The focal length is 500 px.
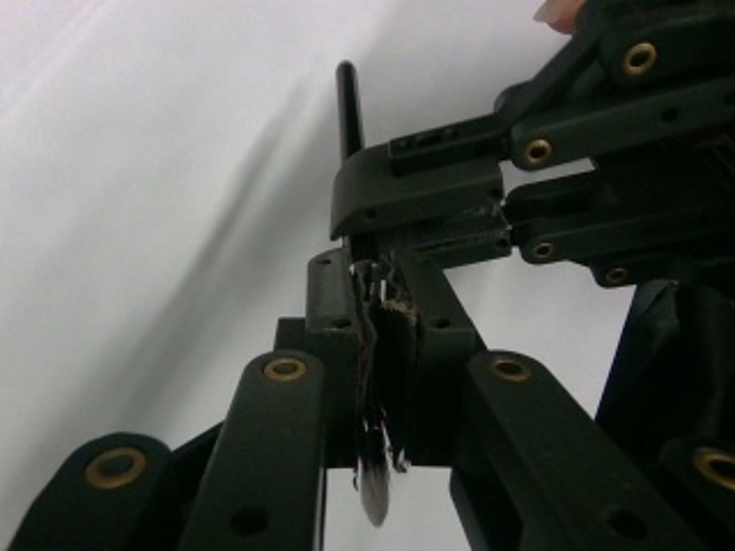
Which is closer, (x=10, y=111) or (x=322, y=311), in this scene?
(x=322, y=311)

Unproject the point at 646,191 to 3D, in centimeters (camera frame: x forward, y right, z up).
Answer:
(12.6, 6.7, 2.0)

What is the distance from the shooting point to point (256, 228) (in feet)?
0.692

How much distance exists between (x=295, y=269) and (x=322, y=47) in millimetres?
113

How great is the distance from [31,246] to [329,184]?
0.410 feet

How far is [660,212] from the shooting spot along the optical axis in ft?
0.403

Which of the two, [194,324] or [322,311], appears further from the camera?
[194,324]

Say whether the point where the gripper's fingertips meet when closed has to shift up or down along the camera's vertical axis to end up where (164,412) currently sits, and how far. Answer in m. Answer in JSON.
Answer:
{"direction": "down", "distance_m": 0.045}

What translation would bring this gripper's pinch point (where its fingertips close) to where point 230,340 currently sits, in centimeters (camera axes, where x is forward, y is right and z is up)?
(8.3, -5.4, -1.9)

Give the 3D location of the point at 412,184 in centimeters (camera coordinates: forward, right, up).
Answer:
(11.0, 0.9, 2.0)

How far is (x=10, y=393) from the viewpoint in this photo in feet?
0.555

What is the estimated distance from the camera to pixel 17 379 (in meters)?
0.171

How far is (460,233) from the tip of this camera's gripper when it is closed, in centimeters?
3.2

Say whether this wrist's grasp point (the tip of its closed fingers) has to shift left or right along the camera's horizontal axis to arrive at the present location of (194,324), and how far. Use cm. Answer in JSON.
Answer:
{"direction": "left", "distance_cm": 6.9}

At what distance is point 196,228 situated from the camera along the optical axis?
203 mm

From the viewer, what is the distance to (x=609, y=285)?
0.460ft

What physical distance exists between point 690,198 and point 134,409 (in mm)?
186

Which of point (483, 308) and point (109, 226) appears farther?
point (483, 308)

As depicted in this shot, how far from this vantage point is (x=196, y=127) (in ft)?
0.699

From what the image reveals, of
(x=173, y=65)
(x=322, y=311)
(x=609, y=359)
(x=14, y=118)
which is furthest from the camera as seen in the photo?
(x=609, y=359)

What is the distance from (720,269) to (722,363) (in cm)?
18.1

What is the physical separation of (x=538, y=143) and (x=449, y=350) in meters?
0.050

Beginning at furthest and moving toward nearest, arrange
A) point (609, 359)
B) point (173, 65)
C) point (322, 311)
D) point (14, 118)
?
point (609, 359)
point (173, 65)
point (14, 118)
point (322, 311)

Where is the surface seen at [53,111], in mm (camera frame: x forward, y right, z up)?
(196, -131, 69)

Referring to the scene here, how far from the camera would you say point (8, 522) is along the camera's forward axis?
0.526 ft

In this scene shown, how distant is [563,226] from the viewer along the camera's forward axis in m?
0.129

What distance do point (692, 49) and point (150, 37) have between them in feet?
0.688
